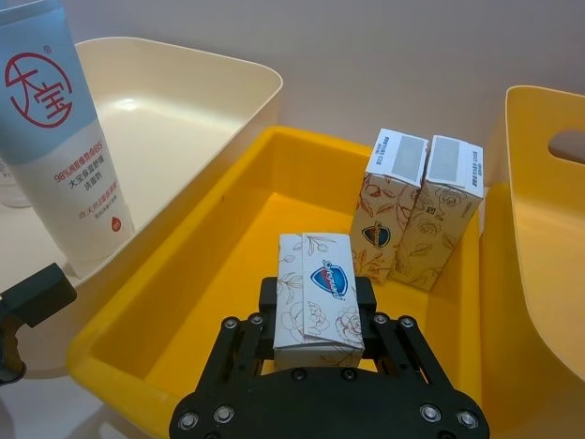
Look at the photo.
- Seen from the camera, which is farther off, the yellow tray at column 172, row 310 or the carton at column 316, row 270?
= yellow tray
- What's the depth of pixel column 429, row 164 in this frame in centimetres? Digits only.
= 23.6
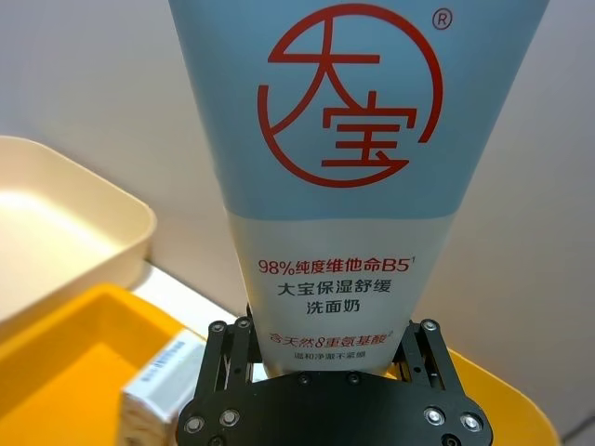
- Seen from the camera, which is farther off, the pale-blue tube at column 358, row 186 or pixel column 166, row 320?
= pixel column 166, row 320
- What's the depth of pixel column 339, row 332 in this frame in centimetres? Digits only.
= 11.7
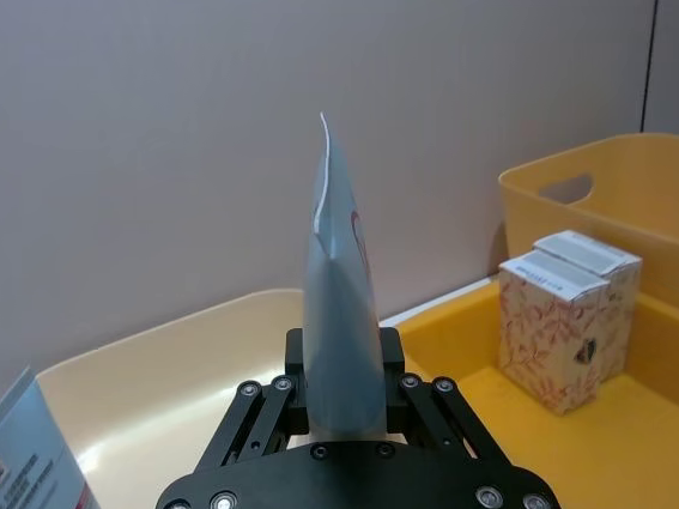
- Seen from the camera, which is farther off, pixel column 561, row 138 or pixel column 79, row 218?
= pixel column 561, row 138
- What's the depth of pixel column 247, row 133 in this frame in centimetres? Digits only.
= 36.7
